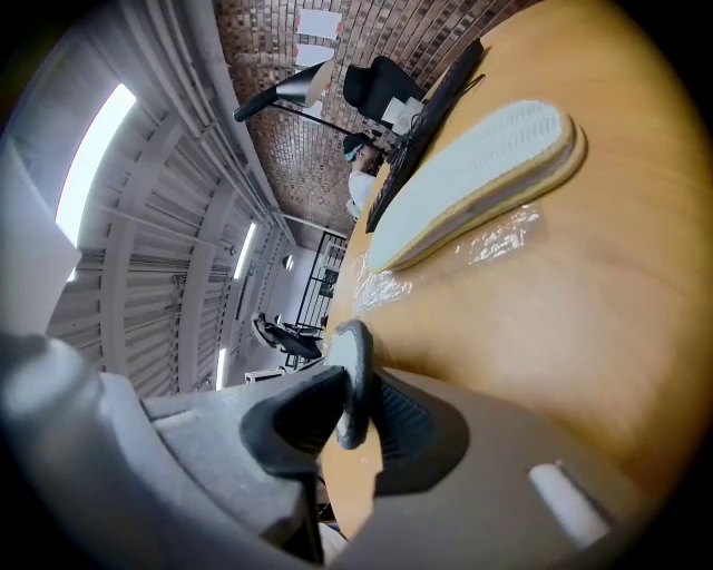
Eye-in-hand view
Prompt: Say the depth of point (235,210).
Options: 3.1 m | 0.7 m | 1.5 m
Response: 3.1 m

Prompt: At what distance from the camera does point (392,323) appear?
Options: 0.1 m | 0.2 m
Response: 0.2 m

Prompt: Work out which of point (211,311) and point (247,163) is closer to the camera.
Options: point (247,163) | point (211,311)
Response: point (247,163)

